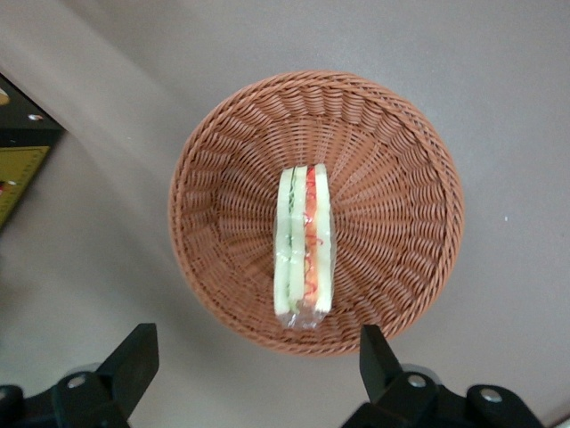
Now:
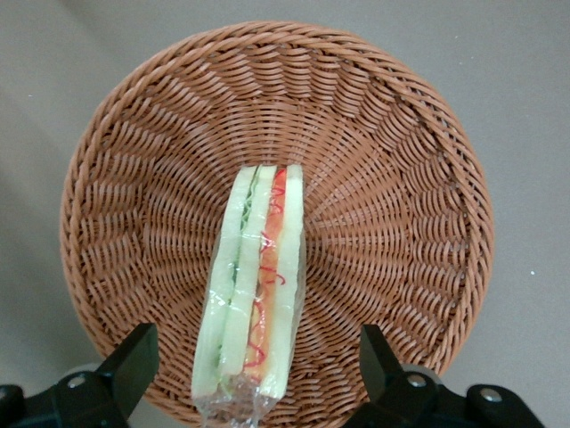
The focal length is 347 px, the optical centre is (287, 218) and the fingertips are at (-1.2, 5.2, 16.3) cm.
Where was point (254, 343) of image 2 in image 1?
[308, 281]
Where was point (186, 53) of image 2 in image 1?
[239, 100]
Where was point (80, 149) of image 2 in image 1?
[176, 172]
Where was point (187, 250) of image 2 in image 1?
[251, 231]
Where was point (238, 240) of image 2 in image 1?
[289, 220]
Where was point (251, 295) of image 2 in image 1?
[302, 253]
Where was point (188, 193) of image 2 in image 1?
[247, 192]
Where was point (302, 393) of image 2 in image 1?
[344, 321]
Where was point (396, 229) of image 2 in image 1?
[398, 199]
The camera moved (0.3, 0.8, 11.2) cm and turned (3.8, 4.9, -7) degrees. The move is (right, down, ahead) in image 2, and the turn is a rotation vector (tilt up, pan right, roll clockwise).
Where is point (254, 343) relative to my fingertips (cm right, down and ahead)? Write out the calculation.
In image 1: (308, 281)
Lens distortion: small
Corrected for the turn = (308, 281) rotated by (-3.8, -4.9, 7) degrees = (269, 305)
Disparity in y = 305 - 343 = -38 px
Pixels from centre = 305 - 218 = 87 px
Depth = (focal length · move down - pixels from centre · move ahead) / disparity = (347 · 0.8 - 87 · 11.2) / (-38) = (277.6 - 974.4) / (-38) = -696.8 / (-38) = 18.3 cm
Right of the camera = (x - centre x) · depth / focal length = (254 - 287) · 18.3 / 347 = -1.7 cm
Down from the camera = (y - centre y) · depth / focal length = (343 - 218) · 18.3 / 347 = 6.6 cm
Offset = (right, down, depth) - fingertips = (-1.7, 6.6, 18.3) - (-1.2, 5.2, 16.3) = (-0.5, 1.4, 2.0) cm
Would closing now pinch that exact spot? no
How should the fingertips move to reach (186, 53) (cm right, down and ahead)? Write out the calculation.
In image 1: (239, 100)
Lens distortion: small
Corrected for the turn = (239, 100) rotated by (-3.8, -4.9, 7) degrees = (223, 117)
Disparity in y = 117 - 53 = 64 px
Pixels from centre = 117 - 218 = -101 px
Depth = (focal length · move down - pixels from centre · move ahead) / disparity = (347 · 0.8 - (-101) · 11.2) / 64 = (277.6 - (-1131.2)) / 64 = 1408.8 / 64 = 22.0 cm
Right of the camera ≈ -6.5 cm
Down from the camera ≈ -10.6 cm
Offset = (right, down, depth) - fingertips = (-6.5, -10.6, 22.0) - (-1.2, 5.2, 16.3) = (-5.3, -15.8, 5.7) cm
Would closing now pinch that exact spot? no
